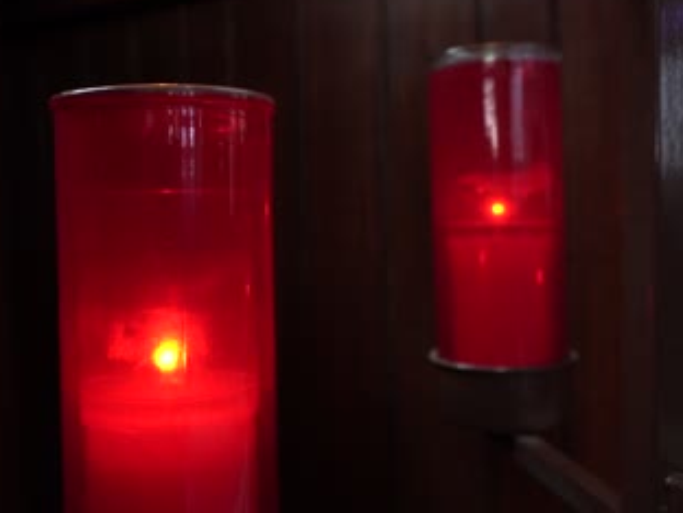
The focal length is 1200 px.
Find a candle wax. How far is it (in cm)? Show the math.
Position in the image: (500, 297)
Opposite edges: (487, 226), (511, 365)
Size in pixels = √((511 - 487)² + (365 - 226)²) = 141 px
Physical size ≈ 6.1 cm
Depth = focal length · physical size / size in pixels = 1200 · 6.1 / 141 = 51.9 cm
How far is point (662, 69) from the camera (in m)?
0.398
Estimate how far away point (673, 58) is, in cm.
39.7
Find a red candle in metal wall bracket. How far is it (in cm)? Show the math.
Position in the image: (498, 204)
Opposite edges: (493, 44), (502, 367)
Size in pixels = √((502 - 493)² + (367 - 44)²) = 323 px
Physical size ≈ 14.1 cm
Depth = focal length · physical size / size in pixels = 1200 · 14.1 / 323 = 52.4 cm
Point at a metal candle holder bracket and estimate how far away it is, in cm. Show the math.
Position in the image: (504, 395)
Opposite edges: (438, 391), (565, 397)
Size in pixels = √((565 - 438)² + (397 - 391)²) = 127 px
Physical size ≈ 5.6 cm
Depth = focal length · physical size / size in pixels = 1200 · 5.6 / 127 = 52.9 cm
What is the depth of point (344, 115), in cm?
63.1
